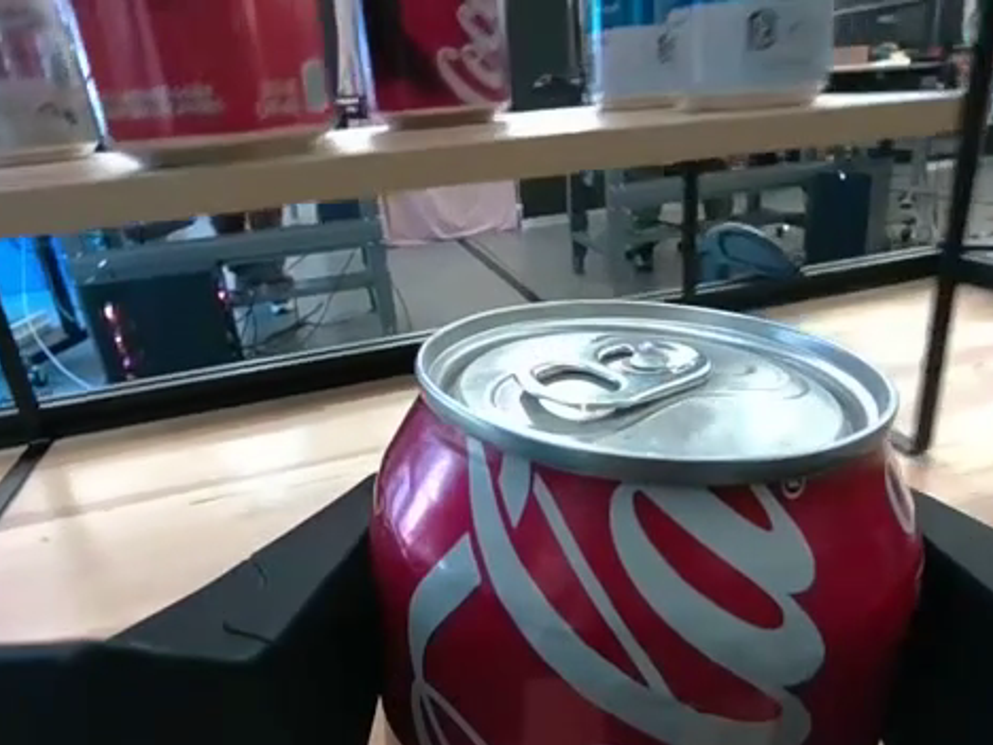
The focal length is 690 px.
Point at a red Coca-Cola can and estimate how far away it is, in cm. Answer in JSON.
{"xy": [204, 64], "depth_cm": 17.2}
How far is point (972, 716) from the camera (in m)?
0.066
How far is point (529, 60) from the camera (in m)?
4.484
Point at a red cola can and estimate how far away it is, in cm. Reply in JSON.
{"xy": [648, 555], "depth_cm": 5.9}
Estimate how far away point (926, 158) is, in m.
3.844
